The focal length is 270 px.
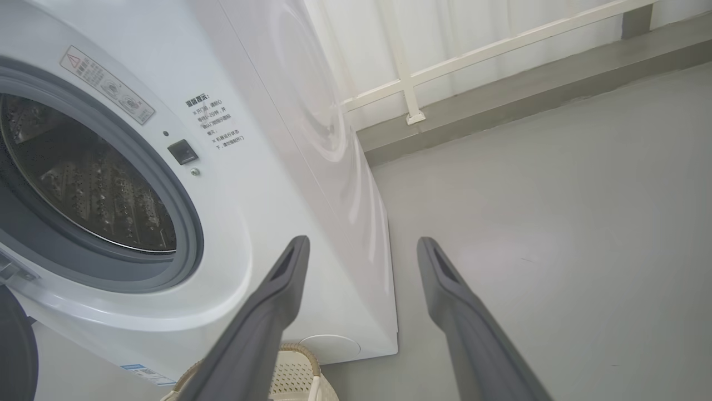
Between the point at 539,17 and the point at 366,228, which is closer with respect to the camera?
the point at 366,228

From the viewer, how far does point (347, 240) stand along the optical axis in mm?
382

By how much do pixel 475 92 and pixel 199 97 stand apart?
1.18 meters

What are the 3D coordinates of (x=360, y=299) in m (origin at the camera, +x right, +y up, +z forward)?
(0.008, -0.107, 0.387)

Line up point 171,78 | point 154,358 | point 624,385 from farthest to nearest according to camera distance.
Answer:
point 154,358
point 624,385
point 171,78

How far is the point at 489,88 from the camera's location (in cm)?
109.2

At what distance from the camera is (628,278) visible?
457 millimetres

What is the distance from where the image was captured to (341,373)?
529 millimetres

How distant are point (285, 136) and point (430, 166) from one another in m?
0.78

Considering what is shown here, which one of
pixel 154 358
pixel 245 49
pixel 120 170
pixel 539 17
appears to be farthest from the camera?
pixel 539 17

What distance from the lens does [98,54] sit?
219mm

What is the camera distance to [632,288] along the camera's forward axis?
442 millimetres

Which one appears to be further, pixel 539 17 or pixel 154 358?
pixel 539 17

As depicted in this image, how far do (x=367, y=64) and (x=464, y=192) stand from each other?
65.9 cm

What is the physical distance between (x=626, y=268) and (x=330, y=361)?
56.5 cm

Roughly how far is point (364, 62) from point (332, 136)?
0.78 m

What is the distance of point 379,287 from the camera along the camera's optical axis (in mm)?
483

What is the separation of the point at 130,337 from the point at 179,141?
1.403 ft

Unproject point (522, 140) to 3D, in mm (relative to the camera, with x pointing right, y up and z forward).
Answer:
(543, 272, 875)

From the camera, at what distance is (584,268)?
0.50 meters

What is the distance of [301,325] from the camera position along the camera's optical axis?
434 mm

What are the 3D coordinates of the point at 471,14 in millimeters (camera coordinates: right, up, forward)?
(416, 746, 948)
